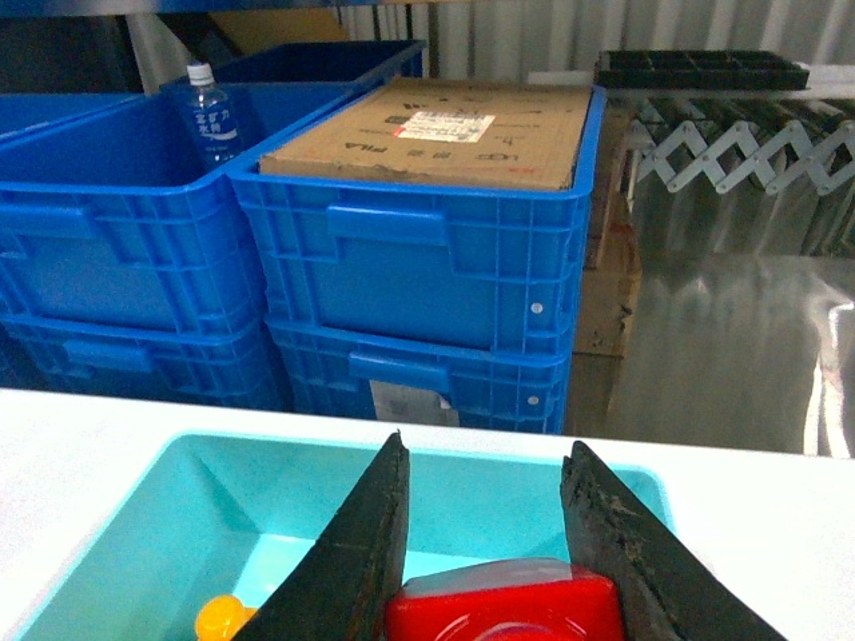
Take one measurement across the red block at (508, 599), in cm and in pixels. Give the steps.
Real span ≈ 3.2 cm
Endpoints: (393, 599), (617, 599)
Apparent span = 617 - 393 = 224 px
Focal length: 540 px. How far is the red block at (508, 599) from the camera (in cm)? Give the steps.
Depth = focal length * real span / apparent span = 540 * 3.2 / 224 = 7.7 cm
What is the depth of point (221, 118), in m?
0.742
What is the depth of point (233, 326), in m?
0.532
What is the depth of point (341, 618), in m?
0.061
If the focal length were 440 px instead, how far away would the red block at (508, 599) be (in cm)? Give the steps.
Depth = focal length * real span / apparent span = 440 * 3.2 / 224 = 6.3 cm
